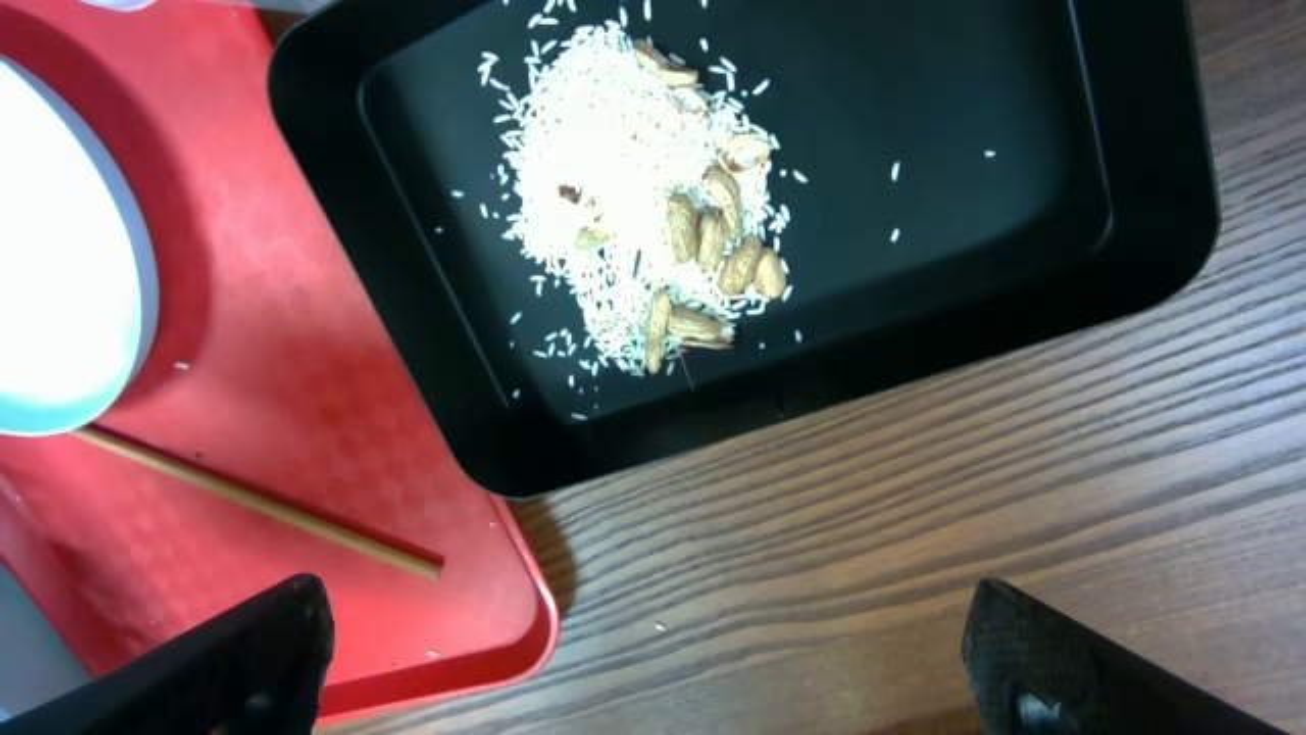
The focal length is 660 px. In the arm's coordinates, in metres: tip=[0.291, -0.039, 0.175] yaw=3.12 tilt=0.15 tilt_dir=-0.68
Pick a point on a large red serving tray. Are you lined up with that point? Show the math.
Large red serving tray: pixel (274, 397)
Going straight down, the gripper lands at: (705, 305)
Offset right in the picture: about -0.205 m
Offset up in the picture: about -0.053 m
Picture right, in the arm's axes = (cos(yaw), sin(yaw)) = (cos(3.12), sin(3.12)) = (-1.000, 0.022)
Picture up, in the arm's axes = (-sin(yaw), cos(yaw)) = (-0.022, -1.000)
Move = offset right * picture right + offset up * picture up = -0.205 * (-1.000, 0.022) + (-0.053) * (-0.022, -1.000) = (0.206, 0.048) m
Target = tip + move = (0.291, -0.039) + (0.206, 0.048) = (0.497, 0.009) m
Length of the move = sqrt(0.206^2 + 0.048^2) = 0.212 m
Lined up (within 0.02 m)? 0.212 >= 0.02, so no
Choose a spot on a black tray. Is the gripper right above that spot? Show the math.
Black tray: pixel (1058, 231)
Going straight down, the gripper lands at: (705, 305)
Offset right in the picture: about 0.127 m
Offset up in the picture: about 0.032 m
Picture right, in the arm's axes = (cos(yaw), sin(yaw)) = (cos(3.12), sin(3.12)) = (-1.000, 0.022)
Picture up, in the arm's axes = (-sin(yaw), cos(yaw)) = (-0.022, -1.000)
Move = offset right * picture right + offset up * picture up = 0.127 * (-1.000, 0.022) + 0.032 * (-0.022, -1.000) = (-0.128, -0.029) m
Target = tip + move = (0.291, -0.039) + (-0.128, -0.029) = (0.163, -0.068) m
Length of the move = sqrt((-0.128)^2 + (-0.029)^2) = 0.131 m
Lined up (within 0.02 m)? 0.131 >= 0.02, so no
